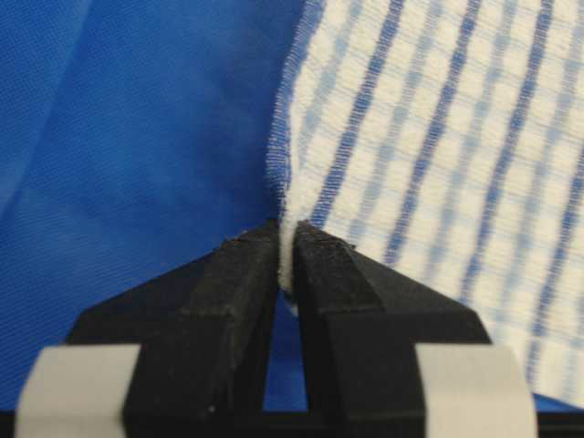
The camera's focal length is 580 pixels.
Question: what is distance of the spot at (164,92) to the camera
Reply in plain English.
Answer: 18.4 cm, roughly.

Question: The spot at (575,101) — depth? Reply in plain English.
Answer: The spot at (575,101) sits about 18.8 cm away.

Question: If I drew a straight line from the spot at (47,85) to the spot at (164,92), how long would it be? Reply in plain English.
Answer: ~3.6 cm

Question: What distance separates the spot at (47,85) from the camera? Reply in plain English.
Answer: Around 18.0 cm.

